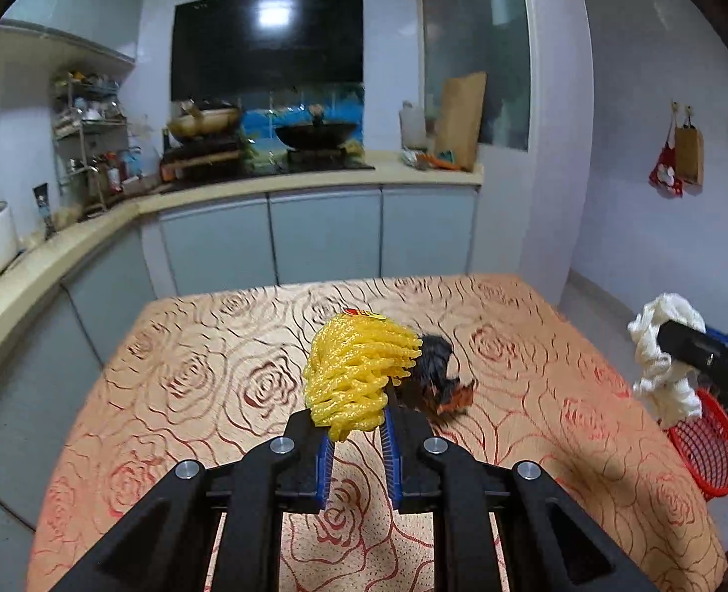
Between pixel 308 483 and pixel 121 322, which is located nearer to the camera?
pixel 308 483

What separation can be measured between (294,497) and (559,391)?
12.59 inches

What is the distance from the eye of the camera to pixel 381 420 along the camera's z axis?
0.090 m

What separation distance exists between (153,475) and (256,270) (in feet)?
2.769

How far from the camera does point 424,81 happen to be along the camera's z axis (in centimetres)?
125.7

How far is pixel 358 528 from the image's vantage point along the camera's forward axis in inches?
6.57

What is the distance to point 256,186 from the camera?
84.6cm

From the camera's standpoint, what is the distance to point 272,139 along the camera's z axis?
1255 millimetres

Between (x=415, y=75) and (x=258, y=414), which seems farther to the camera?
(x=415, y=75)

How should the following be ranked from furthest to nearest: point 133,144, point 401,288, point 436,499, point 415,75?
1. point 415,75
2. point 133,144
3. point 401,288
4. point 436,499

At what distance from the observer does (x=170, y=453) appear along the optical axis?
0.668 feet

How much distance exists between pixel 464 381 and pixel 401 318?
13.0 cm

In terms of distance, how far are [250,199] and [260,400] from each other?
751 mm

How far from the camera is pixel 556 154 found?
0.751 m

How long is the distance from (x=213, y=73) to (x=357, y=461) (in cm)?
144.0

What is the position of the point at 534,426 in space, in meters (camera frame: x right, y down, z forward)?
(0.162, 0.120, 0.238)

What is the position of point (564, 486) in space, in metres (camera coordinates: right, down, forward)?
(0.170, 0.155, 0.178)

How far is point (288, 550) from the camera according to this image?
14.8 cm

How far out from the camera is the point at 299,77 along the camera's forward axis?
107.0cm

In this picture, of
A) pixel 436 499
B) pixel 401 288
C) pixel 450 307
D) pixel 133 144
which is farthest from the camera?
pixel 133 144

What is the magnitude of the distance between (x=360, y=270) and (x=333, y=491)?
36.03 inches

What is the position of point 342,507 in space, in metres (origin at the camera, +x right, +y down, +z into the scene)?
(-0.014, 0.151, 0.181)

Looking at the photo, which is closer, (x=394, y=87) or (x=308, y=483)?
(x=308, y=483)
